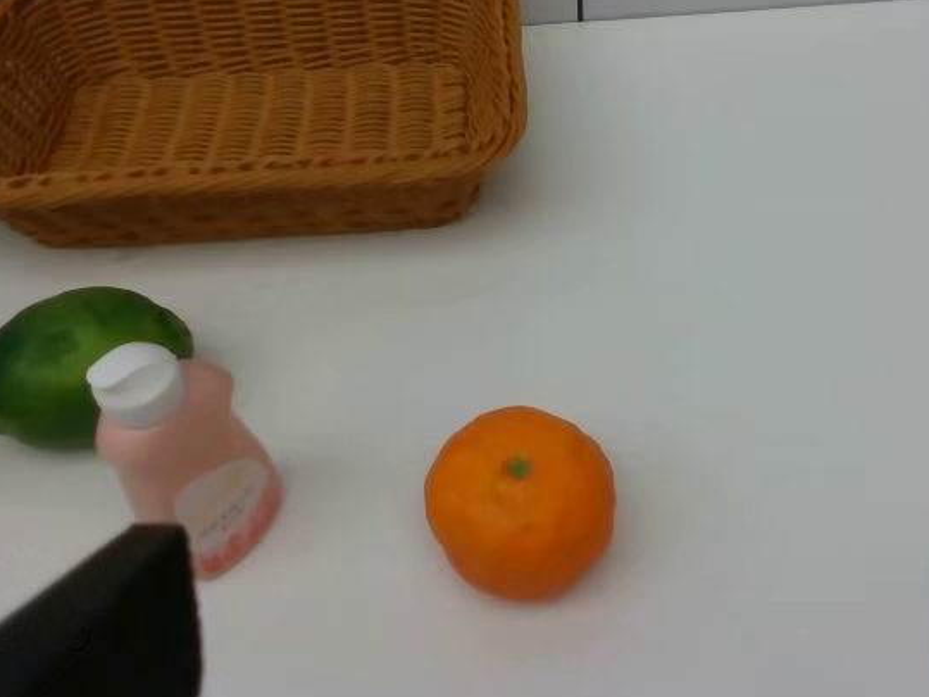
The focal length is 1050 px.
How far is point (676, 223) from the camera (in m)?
0.537
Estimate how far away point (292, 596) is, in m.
0.408
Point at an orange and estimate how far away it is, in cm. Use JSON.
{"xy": [521, 485], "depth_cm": 37.8}
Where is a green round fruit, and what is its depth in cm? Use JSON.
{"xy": [38, 402], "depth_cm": 42.6}
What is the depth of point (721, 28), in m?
0.649
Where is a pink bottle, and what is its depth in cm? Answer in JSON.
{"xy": [192, 463], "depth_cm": 37.7}
